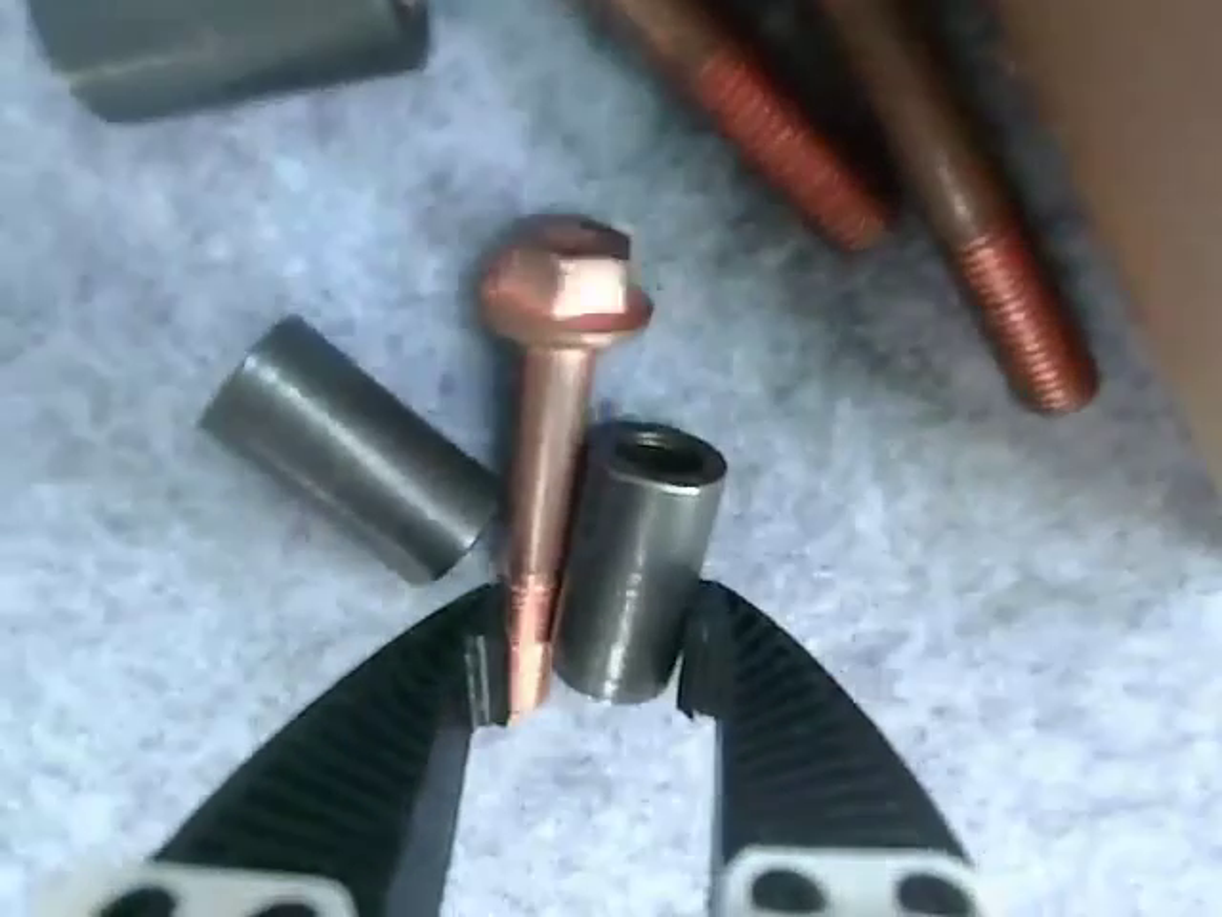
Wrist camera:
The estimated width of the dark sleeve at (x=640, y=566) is 20 millimeters.
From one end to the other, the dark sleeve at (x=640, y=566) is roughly 42 millimeters.
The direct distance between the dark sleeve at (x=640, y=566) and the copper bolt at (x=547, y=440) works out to 22 millimeters.
